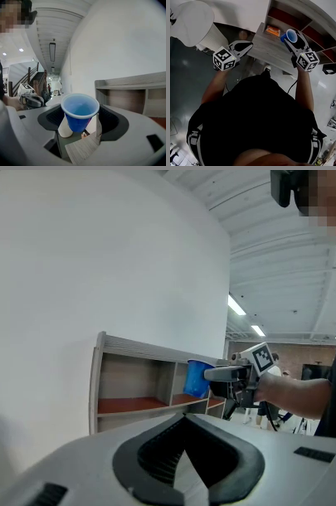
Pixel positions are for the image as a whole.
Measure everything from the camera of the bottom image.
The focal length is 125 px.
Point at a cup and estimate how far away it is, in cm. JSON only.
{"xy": [197, 377], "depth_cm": 26.9}
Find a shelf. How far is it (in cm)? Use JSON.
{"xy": [133, 384], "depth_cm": 55.6}
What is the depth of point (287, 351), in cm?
423.5
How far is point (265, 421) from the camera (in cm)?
207.7
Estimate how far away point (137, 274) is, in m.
0.52
